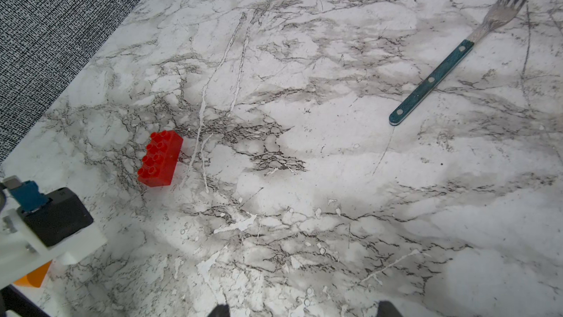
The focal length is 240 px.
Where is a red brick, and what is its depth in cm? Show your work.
Pixel: (160, 158)
Edges: (151, 186), (169, 130)
Span in the image = √((169 - 151)² + (186 - 130)²) = 59 px
Physical span ≈ 6.9 cm
Depth = focal length × physical span / span in the image = 240 × 6.9 / 59 = 28.1 cm
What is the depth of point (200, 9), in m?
0.462
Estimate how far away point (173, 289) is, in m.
0.235
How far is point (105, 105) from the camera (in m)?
0.412
